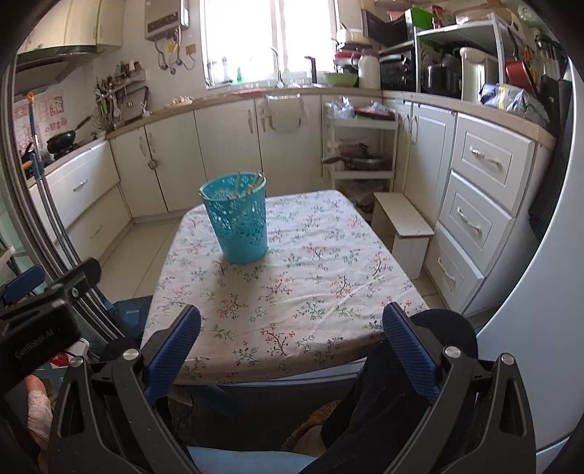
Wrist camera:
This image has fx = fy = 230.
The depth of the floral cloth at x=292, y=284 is four hundred fifteen millimetres.
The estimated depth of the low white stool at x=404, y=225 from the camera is eight hundred forty-five millimetres.
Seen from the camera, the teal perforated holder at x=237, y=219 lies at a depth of three hundred ninety-six millimetres.
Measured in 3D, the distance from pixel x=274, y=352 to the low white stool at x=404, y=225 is seven hundred seventy millimetres.
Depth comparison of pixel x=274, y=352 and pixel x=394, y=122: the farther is pixel x=394, y=122.
